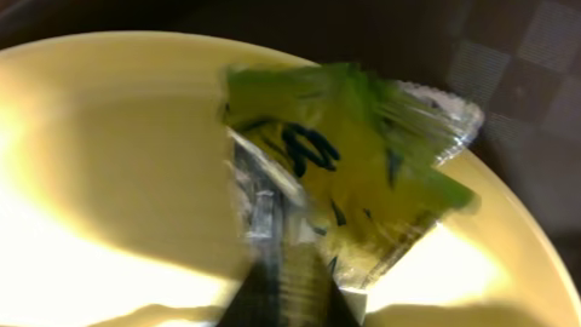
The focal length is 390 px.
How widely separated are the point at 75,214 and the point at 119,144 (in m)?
0.024

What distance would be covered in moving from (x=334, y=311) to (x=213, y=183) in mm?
43

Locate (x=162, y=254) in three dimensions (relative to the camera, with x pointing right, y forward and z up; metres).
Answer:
(-0.033, 0.103, -0.024)

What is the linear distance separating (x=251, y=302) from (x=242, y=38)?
0.054 meters

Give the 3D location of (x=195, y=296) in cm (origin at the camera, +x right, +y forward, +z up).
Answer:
(-2.5, 10.6, -3.5)

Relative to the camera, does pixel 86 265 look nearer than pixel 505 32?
No

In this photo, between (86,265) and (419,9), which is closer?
(419,9)

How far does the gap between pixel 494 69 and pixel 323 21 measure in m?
0.039

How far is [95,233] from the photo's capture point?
101mm

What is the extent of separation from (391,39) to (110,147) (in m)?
0.068

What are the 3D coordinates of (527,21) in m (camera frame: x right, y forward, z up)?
(0.050, 0.082, 0.030)

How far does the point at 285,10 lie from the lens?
0.083 meters

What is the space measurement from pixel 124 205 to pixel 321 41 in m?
0.062

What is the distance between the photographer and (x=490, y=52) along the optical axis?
8.4 centimetres

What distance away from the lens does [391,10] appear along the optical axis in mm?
82

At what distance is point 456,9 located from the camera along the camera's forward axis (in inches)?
3.20

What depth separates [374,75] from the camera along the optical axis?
0.086 metres

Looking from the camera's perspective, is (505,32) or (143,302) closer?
(505,32)

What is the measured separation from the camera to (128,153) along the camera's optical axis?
0.302ft

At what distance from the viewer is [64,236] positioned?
0.101 metres

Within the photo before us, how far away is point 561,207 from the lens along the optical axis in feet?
0.310
